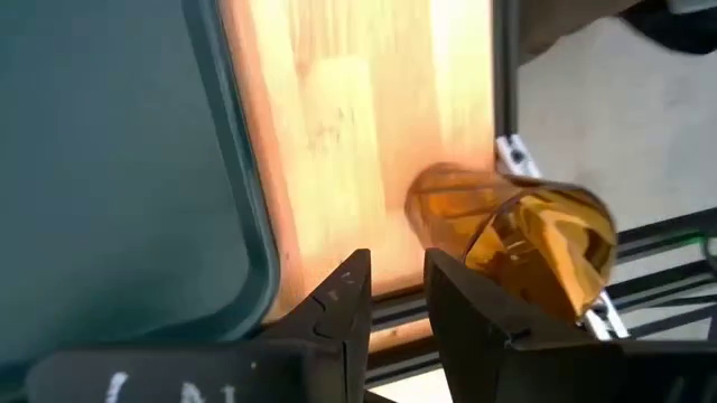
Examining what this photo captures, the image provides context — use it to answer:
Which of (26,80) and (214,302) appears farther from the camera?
(214,302)

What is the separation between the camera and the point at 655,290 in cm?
37.9

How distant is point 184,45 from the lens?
220 mm

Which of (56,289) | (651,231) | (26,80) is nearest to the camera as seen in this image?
(26,80)

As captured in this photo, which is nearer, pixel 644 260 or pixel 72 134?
pixel 72 134

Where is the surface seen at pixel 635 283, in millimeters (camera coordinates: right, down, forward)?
(286, 82, 374)

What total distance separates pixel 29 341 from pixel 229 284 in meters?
0.139

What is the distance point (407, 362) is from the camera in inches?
13.15

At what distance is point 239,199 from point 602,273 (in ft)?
0.735

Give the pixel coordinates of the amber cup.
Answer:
(527,240)

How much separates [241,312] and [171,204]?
9.5cm

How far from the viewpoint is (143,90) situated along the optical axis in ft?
0.731

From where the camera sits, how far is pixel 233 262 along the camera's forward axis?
27.0 centimetres

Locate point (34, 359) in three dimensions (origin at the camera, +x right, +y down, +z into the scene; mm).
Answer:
(-234, 110, 256)

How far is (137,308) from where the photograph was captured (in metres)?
0.262

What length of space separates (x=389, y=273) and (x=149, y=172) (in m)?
0.194

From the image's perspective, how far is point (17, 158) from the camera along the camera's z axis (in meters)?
0.219

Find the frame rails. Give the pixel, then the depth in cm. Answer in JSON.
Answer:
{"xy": [661, 240], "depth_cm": 35.4}

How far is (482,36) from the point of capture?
262 mm
